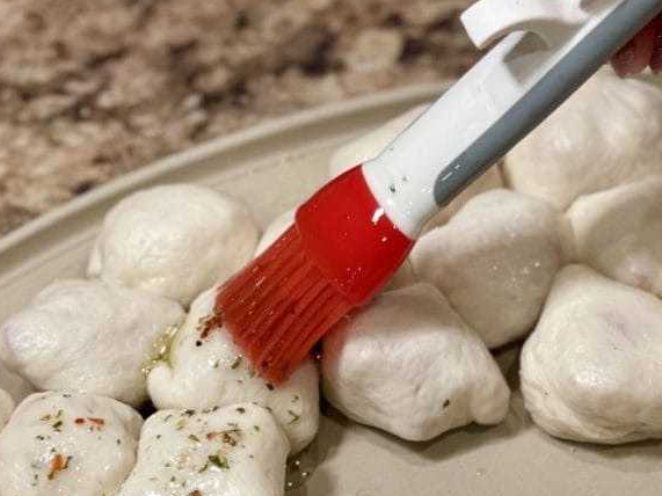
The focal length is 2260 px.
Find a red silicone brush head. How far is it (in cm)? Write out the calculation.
Position in the image: (312, 276)
Endpoints: (244, 350), (379, 205)
Span in pixels = √((379 - 244)² + (350 - 205)²) = 198 px
True span ≈ 4.9 cm
Depth = focal length · true span / span in pixels = 2260 · 4.9 / 198 = 55.9 cm
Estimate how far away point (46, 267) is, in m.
0.613
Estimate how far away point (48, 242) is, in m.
0.616
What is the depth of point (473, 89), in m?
0.531
